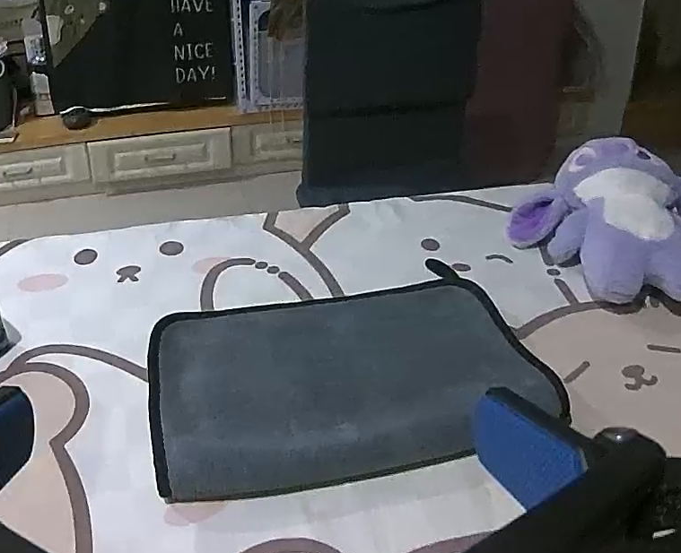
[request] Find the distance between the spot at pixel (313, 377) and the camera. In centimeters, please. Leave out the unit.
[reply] 51.5
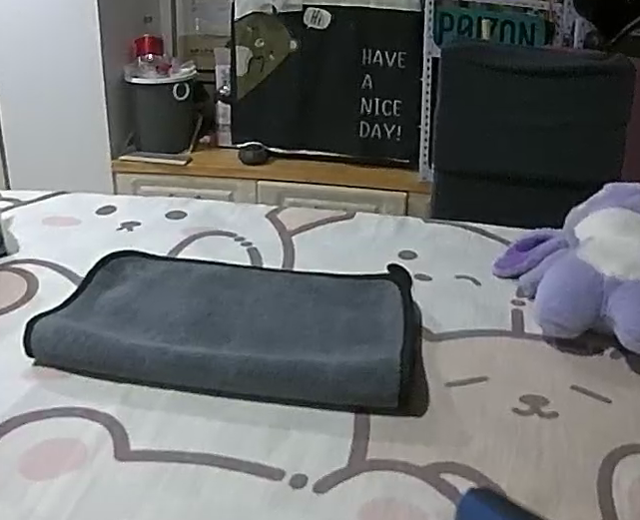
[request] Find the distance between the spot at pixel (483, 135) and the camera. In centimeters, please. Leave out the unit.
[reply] 138.6
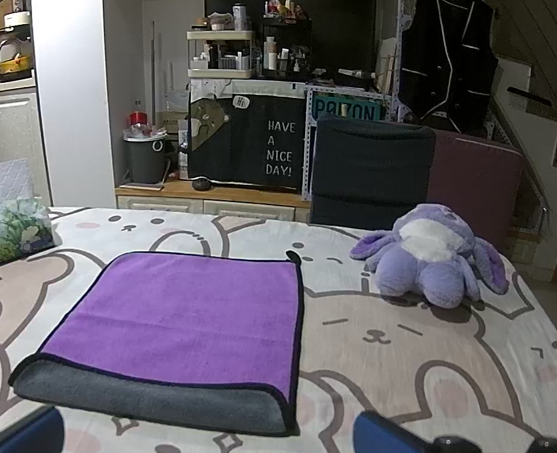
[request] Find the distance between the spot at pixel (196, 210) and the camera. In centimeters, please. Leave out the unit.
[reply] 244.6
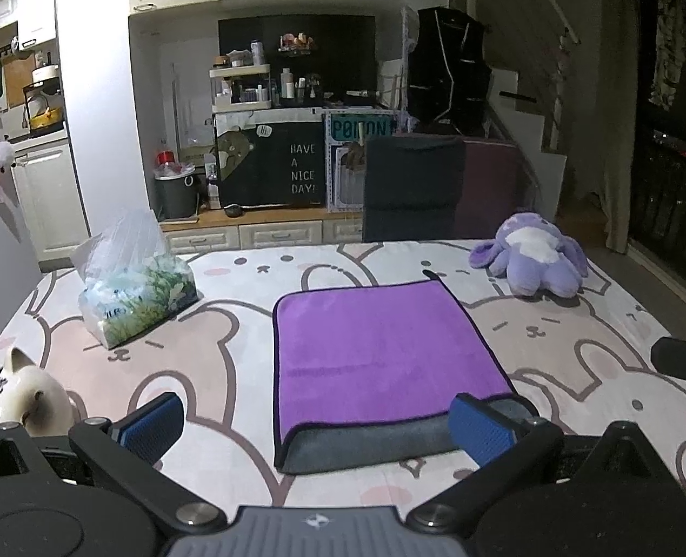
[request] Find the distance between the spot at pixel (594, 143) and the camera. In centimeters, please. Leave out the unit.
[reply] 267.5
